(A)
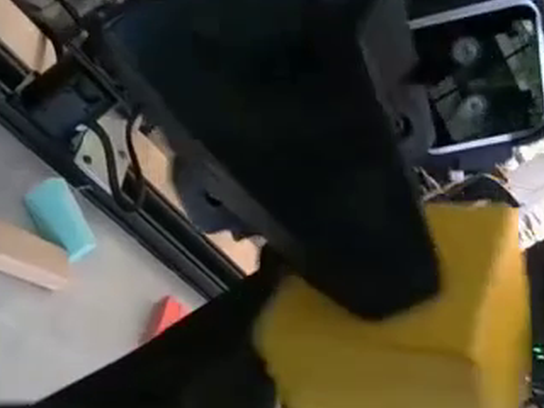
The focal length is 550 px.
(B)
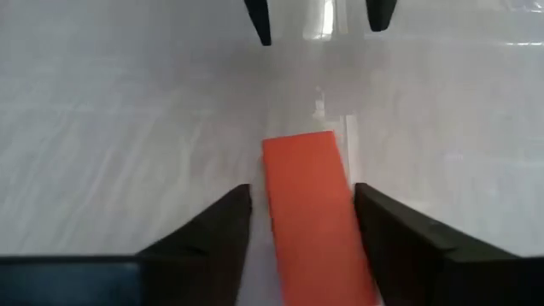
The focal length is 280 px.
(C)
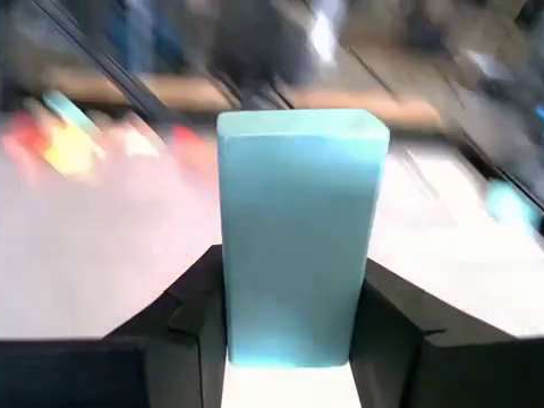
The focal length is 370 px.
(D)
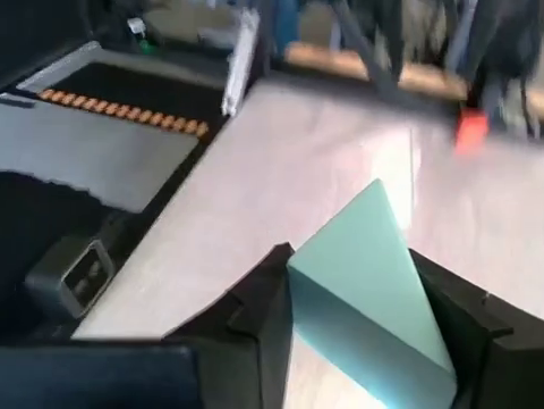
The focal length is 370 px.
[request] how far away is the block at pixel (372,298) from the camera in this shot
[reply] Roughly 0.078 meters from the viewpoint.
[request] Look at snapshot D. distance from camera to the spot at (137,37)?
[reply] It's roughly 0.634 meters from the lens.
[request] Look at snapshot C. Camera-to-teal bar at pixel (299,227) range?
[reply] Somewhere near 0.074 meters.
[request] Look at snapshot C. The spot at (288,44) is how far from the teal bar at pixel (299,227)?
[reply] Roughly 0.499 meters in a straight line.
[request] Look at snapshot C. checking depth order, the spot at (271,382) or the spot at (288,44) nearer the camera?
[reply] The spot at (271,382).
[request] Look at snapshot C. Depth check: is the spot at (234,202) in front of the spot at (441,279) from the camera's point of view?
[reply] yes
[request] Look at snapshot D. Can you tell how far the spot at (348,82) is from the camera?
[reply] 0.596 meters from the camera.
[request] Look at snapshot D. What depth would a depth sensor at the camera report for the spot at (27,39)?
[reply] Approximately 0.576 meters.
